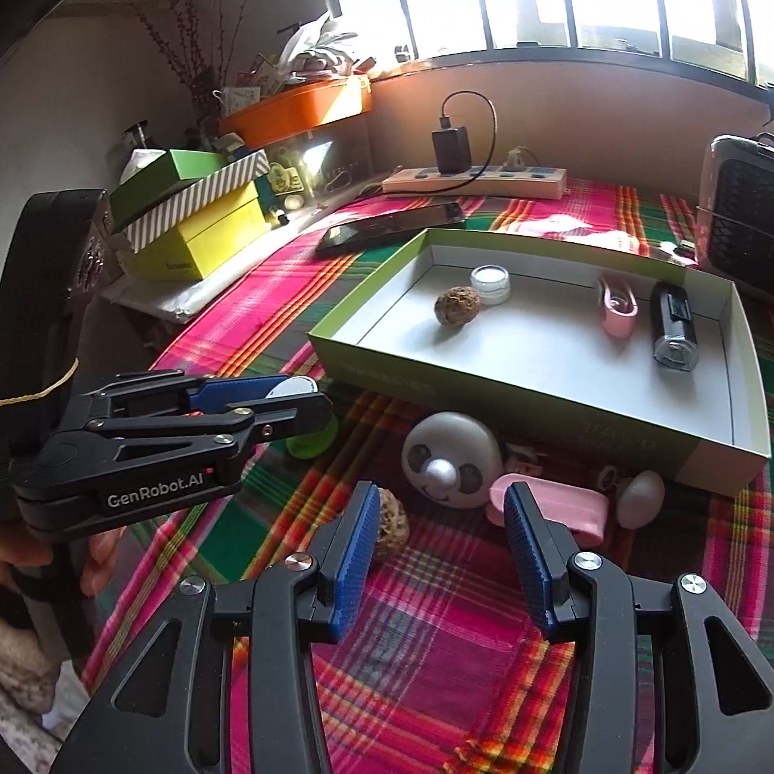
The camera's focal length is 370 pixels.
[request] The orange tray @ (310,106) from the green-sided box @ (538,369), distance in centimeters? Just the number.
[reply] 53.3
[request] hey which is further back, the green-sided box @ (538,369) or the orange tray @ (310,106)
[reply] orange tray
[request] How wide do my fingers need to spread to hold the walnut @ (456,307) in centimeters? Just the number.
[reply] 2.9
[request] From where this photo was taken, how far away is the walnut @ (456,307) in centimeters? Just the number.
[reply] 22.0
